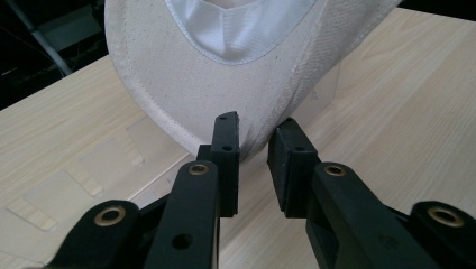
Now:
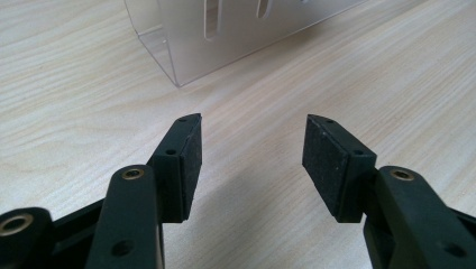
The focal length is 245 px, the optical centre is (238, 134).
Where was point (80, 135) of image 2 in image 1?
out of view
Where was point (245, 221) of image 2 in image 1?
out of view
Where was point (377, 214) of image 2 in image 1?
on the gripper
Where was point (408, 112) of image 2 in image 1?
out of view
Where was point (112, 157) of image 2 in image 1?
out of view
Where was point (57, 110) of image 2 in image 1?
out of view
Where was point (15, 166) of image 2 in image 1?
out of view
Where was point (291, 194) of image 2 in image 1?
out of view
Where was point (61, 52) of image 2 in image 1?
out of view
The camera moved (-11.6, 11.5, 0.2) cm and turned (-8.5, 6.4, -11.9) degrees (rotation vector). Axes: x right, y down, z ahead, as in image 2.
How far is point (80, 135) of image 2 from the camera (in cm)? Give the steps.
Match in image 1: out of view, so can't triangulate
Estimated depth ≈ 14.1 cm
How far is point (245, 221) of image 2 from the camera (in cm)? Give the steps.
Match in image 1: out of view, so can't triangulate
Estimated depth ≈ 12.1 cm
